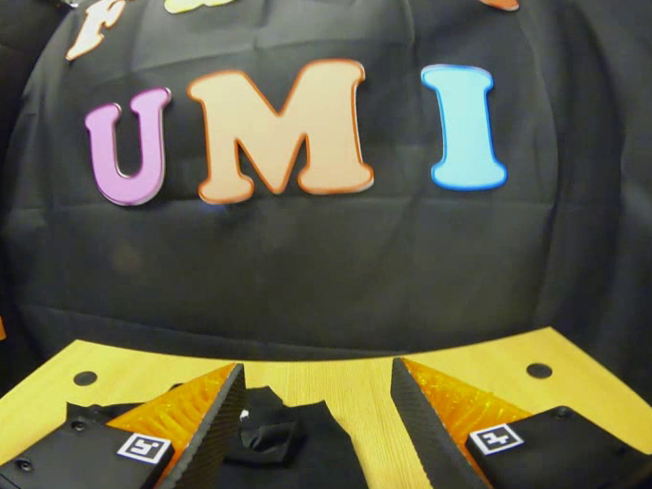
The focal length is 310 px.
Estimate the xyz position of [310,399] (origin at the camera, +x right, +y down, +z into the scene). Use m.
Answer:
(-0.020, 0.256, 0.408)

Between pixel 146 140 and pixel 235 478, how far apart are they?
735 mm

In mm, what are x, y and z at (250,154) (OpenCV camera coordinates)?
(-148, -206, 595)

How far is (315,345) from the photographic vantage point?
655 millimetres

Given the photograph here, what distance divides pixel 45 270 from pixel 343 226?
2.925 feet

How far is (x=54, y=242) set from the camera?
0.648 metres

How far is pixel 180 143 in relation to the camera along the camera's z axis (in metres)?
0.593

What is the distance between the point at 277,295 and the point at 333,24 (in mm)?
671

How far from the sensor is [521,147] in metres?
0.519

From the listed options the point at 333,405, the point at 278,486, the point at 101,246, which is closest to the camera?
the point at 278,486

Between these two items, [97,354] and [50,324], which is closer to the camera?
[97,354]

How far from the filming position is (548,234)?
54.5 cm

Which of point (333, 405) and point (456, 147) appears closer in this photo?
point (333, 405)

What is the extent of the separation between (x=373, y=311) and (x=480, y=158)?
1.346 feet

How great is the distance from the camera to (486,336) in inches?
23.97

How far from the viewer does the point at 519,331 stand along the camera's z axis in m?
0.600

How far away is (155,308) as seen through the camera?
25.86 inches

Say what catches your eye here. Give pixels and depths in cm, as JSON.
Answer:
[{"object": "table", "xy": [361, 384], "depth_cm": 43.9}]
